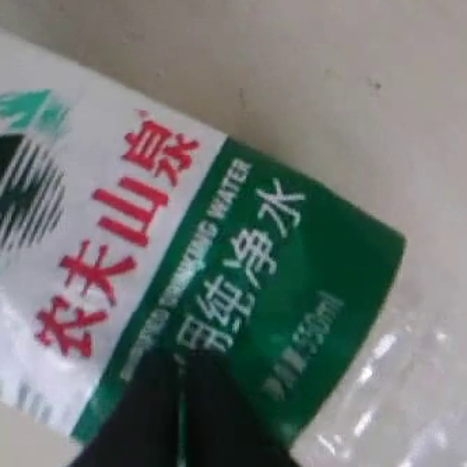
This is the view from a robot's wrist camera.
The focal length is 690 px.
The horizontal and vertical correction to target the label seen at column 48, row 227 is 0.023 m to the left and 0.030 m up.
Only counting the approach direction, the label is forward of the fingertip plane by 0.005 m.
